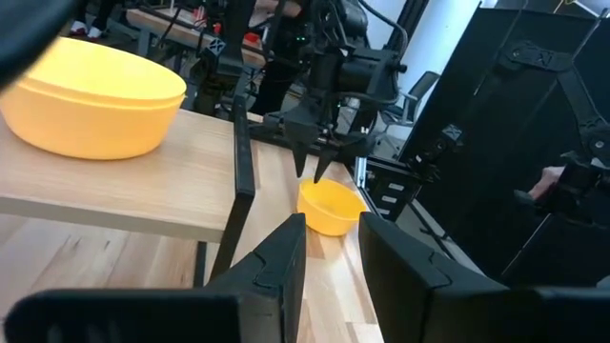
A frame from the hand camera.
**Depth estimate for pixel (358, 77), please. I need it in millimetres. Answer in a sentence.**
The camera sees pixel (358, 77) at a depth of 406 millimetres.

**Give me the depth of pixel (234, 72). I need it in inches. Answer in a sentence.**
Seen from the camera, pixel (234, 72) lies at a depth of 25.3 inches.

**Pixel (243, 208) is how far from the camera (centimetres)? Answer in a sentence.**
Pixel (243, 208) has a depth from the camera of 18.7 centimetres.

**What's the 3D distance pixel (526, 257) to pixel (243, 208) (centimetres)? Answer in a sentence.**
Between pixel (526, 257) and pixel (243, 208), the distance is 238.4 centimetres.

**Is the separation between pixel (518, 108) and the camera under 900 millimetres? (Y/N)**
N.

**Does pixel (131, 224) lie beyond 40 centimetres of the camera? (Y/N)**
N.

